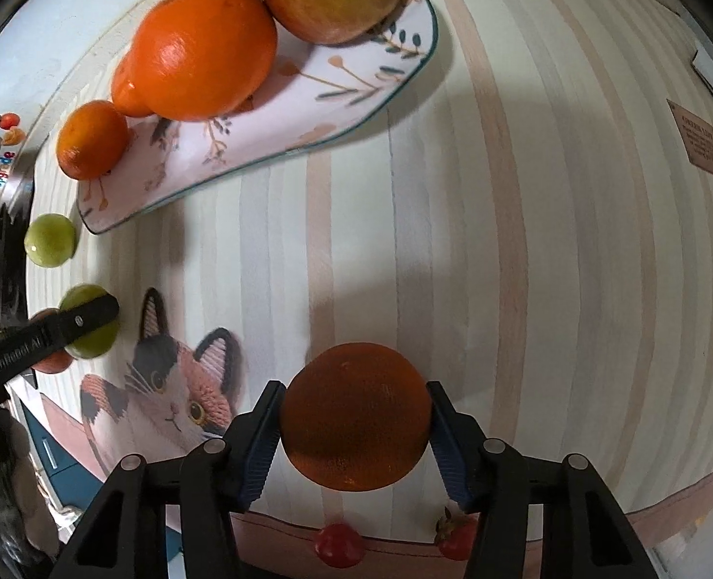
point 107,351 farther than point 571,380 by:
0.040 meters
the printed cat at 170,394 farther than point 402,247 by:
0.037 meters
point 297,533 farther than point 496,380 by:
0.026 meters
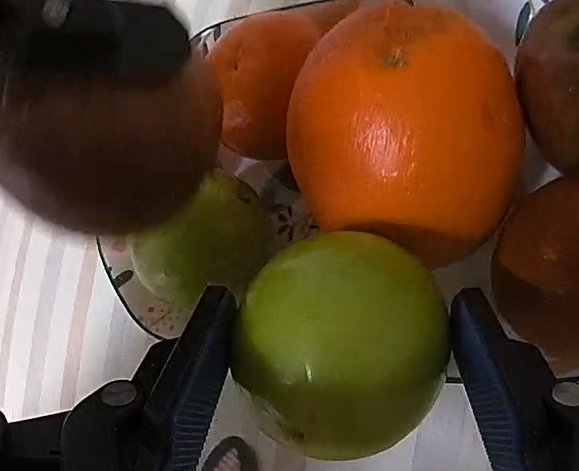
point 401,116 farther than the green apple at 340,344 by:
0.023 meters
the small green fruit at 202,240 farther than point 514,127 by:
0.038 meters
